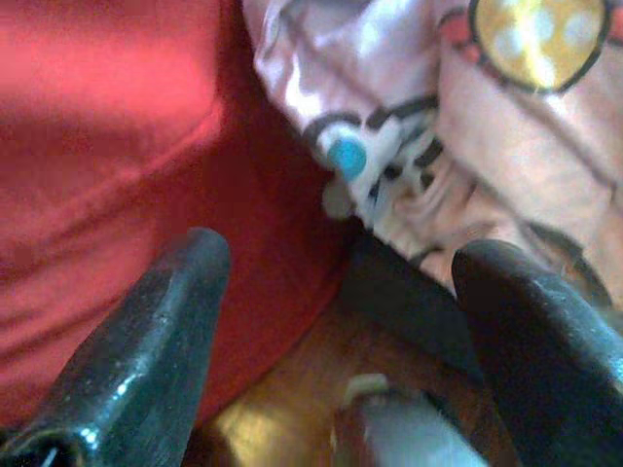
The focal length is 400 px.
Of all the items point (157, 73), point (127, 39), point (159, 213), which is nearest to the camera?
point (127, 39)

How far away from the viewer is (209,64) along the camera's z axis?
0.240 metres

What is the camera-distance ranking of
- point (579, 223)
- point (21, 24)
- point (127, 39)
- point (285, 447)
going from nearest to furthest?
1. point (21, 24)
2. point (127, 39)
3. point (579, 223)
4. point (285, 447)

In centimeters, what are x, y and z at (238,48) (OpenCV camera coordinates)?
(-5.0, -12.7, 26.5)

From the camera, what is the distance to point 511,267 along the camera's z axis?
0.078 m

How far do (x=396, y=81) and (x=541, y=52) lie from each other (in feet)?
0.250

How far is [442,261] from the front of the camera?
0.285 metres

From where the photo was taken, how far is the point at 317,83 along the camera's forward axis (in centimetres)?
24.2

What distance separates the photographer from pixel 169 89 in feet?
0.664

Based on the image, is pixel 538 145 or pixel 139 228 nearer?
pixel 538 145

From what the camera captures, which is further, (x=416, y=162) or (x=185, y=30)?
(x=416, y=162)

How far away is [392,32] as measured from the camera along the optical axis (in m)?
0.230

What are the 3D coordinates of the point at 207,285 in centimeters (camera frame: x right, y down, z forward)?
(-2.1, 1.1, 8.0)

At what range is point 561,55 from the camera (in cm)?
19.5

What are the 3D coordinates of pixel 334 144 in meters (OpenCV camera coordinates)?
(0.013, -0.054, 0.235)

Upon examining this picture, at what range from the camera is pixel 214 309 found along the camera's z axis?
0.280 feet

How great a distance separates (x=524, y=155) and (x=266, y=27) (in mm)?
168

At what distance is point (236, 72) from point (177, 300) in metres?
0.239

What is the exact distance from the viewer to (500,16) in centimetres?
19.6

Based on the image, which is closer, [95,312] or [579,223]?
[579,223]

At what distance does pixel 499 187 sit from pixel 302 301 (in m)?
0.390

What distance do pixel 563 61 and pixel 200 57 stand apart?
0.196 m

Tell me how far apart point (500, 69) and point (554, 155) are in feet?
0.178
